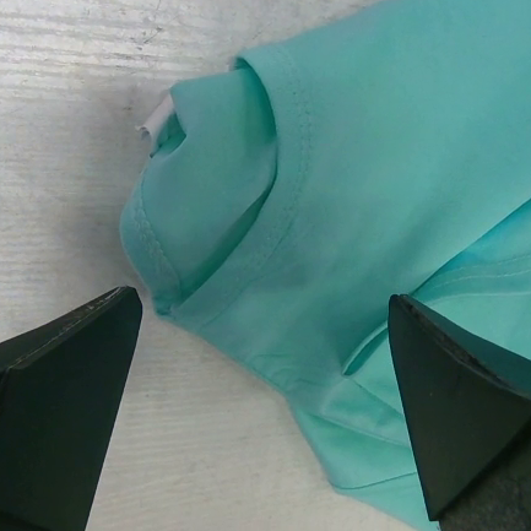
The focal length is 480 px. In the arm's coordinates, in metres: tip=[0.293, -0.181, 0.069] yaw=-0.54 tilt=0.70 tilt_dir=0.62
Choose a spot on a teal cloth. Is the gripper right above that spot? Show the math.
Teal cloth: at (456, 146)
Spot straight below the gripper: (236, 269)
Error right in the picture ≈ 0.093 m
Error up in the picture ≈ 0.044 m
Picture right, in the arm's axes = (cos(yaw), sin(yaw)) = (cos(-0.54), sin(-0.54)) = (0.858, -0.514)
Picture up, in the arm's axes = (-sin(yaw), cos(yaw)) = (0.514, 0.858)
Move = error right * picture right + error up * picture up = 0.093 * (0.858, -0.514) + 0.044 * (0.514, 0.858) = (0.102, -0.010) m
Goal = tip + move = (0.293, -0.181) + (0.102, -0.010) = (0.395, -0.191) m
Distance to move = sqrt(0.102^2 + (-0.010)^2) = 0.102 m
Lined up (within 0.02 m)? 0.102 >= 0.02, so no
